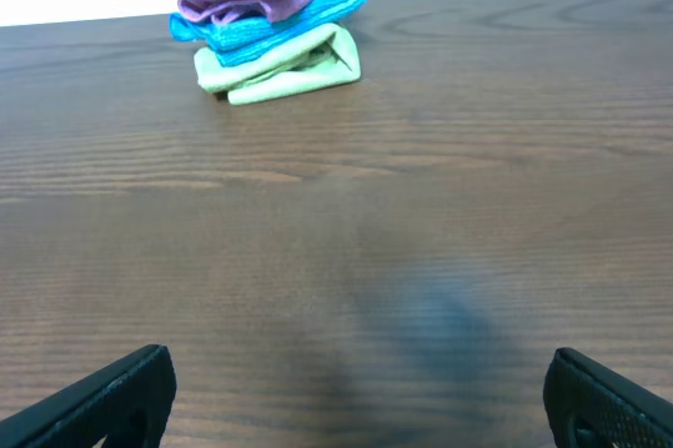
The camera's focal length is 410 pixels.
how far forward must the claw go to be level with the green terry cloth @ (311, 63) Around 34.9 centimeters.
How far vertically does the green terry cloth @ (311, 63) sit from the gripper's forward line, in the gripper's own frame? Up by 4.0 centimeters.
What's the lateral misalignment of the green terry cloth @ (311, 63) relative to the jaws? Left by 4.2 centimeters.
